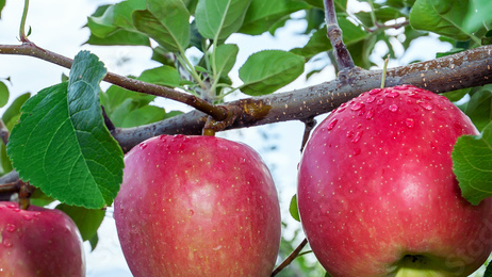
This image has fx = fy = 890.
> Which of the surface at (11, 260) and the apple leaf at (69, 140) is the camera farther from? Reply in plain English.
Of the surface at (11, 260) and the apple leaf at (69, 140), the one farther from the camera is the surface at (11, 260).
> distance from camera to the apple with water droplets at (393, 196) in cm? Reply in plain English.
Measured from the camera, the apple with water droplets at (393, 196) is 40.7 cm away.
> Please verify whether the lens is less than 120 cm from the surface at (219, 5). (yes/no)
Yes.
> What's the depth to the surface at (19, 274) in cm? Reply in plain English.
Relative to the camera, the surface at (19, 274) sits at a depth of 52.6 cm.
> 20 cm — is the surface at (64, 262) closer than that to the camera? (yes/no)
No.
> dist the apple with water droplets at (393, 196) to the apple leaf at (69, 140) in cm? Reply in plain English.
The vector from the apple with water droplets at (393, 196) to the apple leaf at (69, 140) has a length of 14.9 cm.
